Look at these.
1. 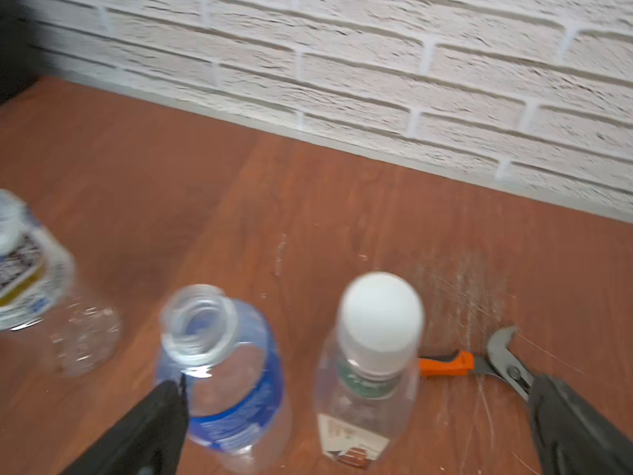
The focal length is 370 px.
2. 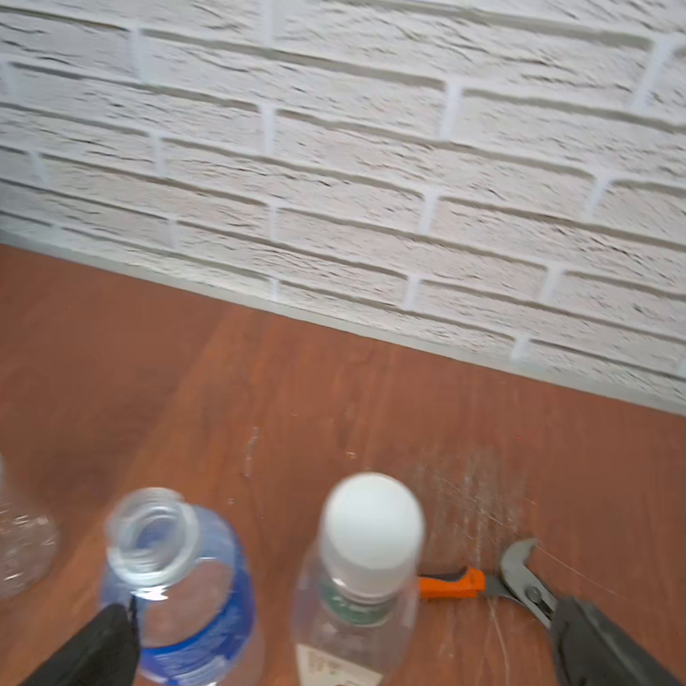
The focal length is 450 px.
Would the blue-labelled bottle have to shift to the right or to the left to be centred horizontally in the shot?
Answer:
right
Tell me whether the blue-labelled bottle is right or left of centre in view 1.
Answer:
left
